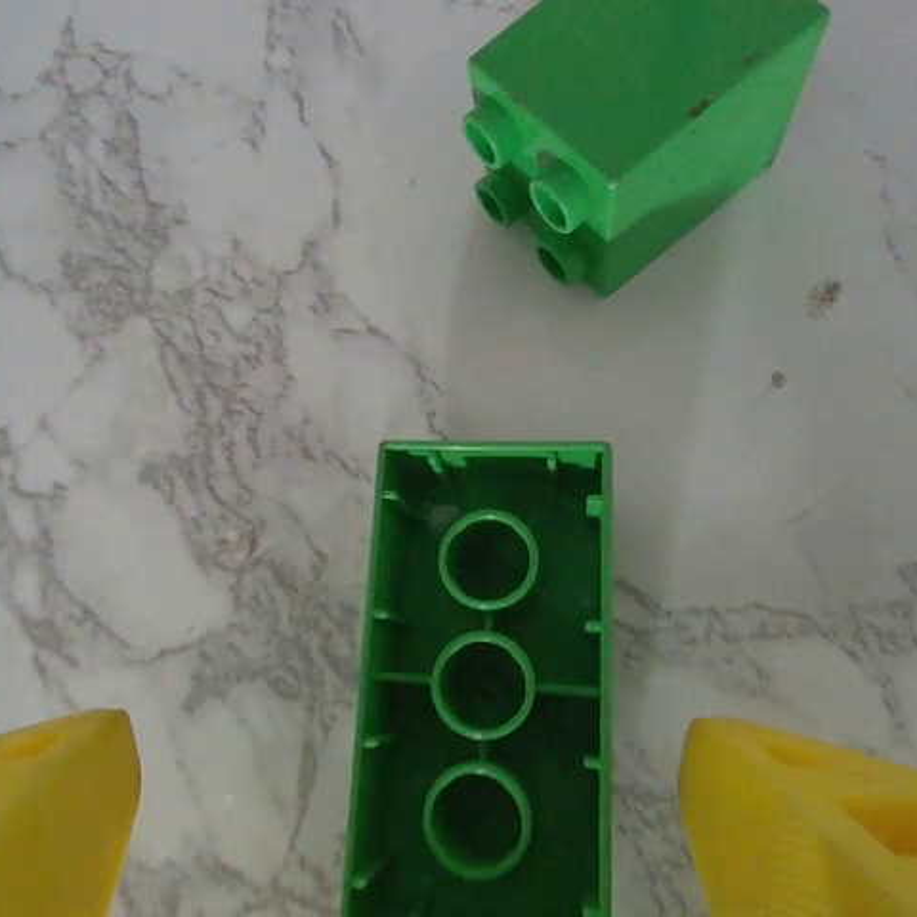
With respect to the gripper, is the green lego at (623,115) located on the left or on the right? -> right
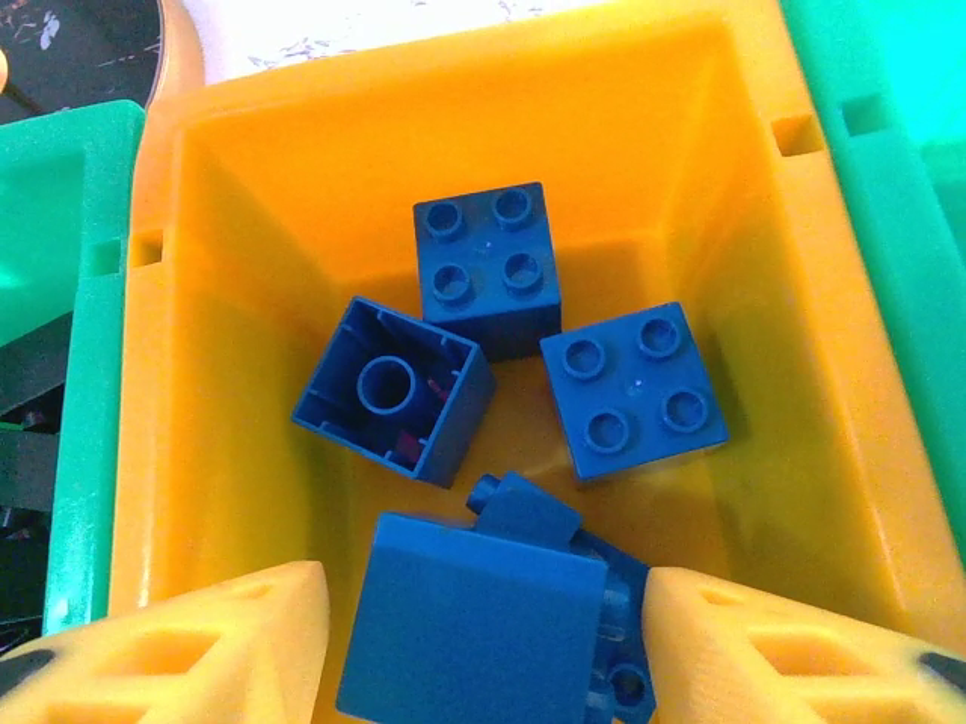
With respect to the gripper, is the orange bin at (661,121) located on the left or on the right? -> right
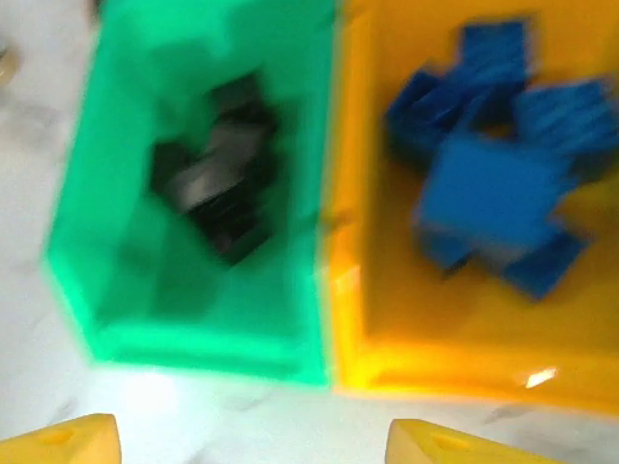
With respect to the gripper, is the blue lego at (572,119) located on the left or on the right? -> right
